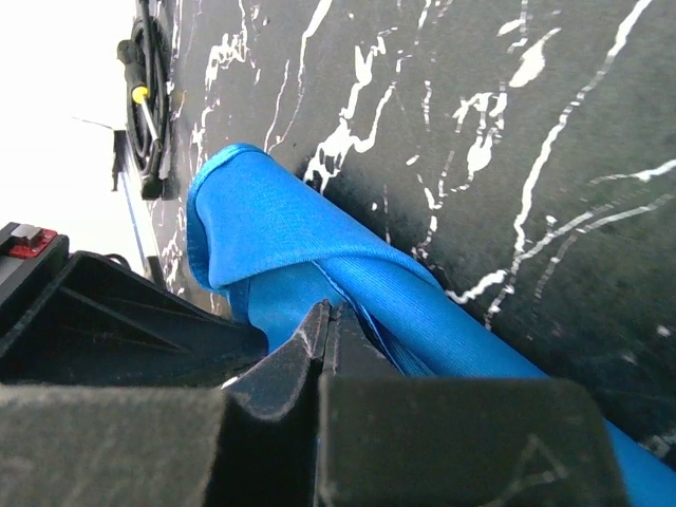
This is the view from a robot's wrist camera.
So how far away from us is pixel x=175, y=356 in this picture? (Unit: mm) Answer in a sentence.
I'd say 165 mm.
In this picture, how far from the camera is pixel x=52, y=217? (Unit: mm) Tell me briefly.
Roughly 594 mm.
What's the depth to pixel x=609, y=229? (Unit: mm) Tell me briefly.
Roughly 84 mm from the viewpoint.
When you look at this picture and think about how far things are from the camera, which would you say is nearer, pixel x=95, y=72 or pixel x=38, y=333? Answer in a sentence.
Pixel x=38, y=333 is closer.
Which one is closer to the lens, pixel x=15, y=276 or pixel x=237, y=56, in this image? Tell me briefly.
Looks like pixel x=15, y=276.
